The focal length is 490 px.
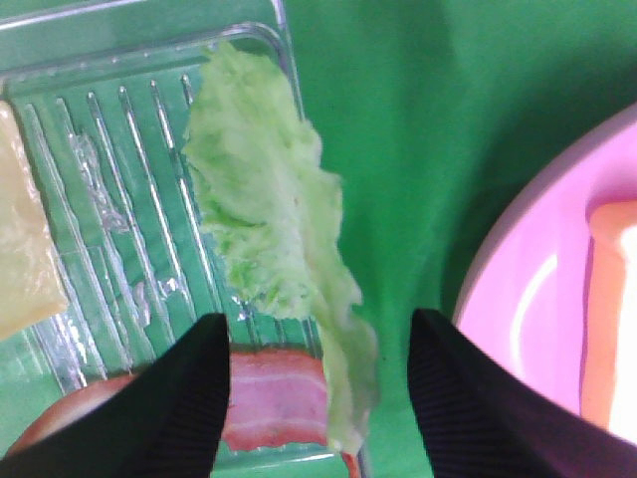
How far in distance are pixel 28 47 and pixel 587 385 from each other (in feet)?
0.778

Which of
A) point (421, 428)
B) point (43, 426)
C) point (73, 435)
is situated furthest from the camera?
point (43, 426)

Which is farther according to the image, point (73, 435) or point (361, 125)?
point (361, 125)

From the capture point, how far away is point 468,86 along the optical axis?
165 mm

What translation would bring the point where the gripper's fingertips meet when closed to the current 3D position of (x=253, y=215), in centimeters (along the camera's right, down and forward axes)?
(-2.3, -3.2, 6.0)

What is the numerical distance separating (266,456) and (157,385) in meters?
0.158

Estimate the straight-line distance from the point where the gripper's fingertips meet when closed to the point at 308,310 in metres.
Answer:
0.074

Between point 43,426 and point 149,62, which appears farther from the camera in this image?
point 43,426

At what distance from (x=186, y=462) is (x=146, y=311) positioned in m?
0.119

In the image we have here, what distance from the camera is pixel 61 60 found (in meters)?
0.163

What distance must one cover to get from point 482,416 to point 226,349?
0.201 feet

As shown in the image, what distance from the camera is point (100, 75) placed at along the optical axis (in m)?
0.165

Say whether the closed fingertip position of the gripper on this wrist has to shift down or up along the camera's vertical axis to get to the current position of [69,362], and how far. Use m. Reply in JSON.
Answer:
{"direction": "down", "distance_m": 0.028}

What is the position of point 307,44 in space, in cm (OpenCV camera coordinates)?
(-0.3, -5.6, 16.1)

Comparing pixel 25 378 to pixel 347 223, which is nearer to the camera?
pixel 347 223

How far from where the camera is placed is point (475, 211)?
7.08 inches

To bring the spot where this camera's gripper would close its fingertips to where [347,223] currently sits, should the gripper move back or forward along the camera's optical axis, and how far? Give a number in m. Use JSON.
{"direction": "forward", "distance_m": 0.061}

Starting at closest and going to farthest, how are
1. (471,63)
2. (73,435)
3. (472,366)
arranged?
(73,435), (472,366), (471,63)

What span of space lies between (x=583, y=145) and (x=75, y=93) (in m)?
0.167

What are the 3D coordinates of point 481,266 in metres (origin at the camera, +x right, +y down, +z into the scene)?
(0.053, 0.016, 0.158)

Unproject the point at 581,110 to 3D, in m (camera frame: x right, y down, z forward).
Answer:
(0.089, -0.036, 0.167)

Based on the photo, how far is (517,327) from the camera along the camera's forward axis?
0.627ft

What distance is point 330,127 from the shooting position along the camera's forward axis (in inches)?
6.69

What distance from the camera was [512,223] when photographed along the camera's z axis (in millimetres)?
153

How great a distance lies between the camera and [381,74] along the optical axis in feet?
0.537

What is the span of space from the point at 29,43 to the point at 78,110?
0.025 metres

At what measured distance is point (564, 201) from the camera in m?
0.169
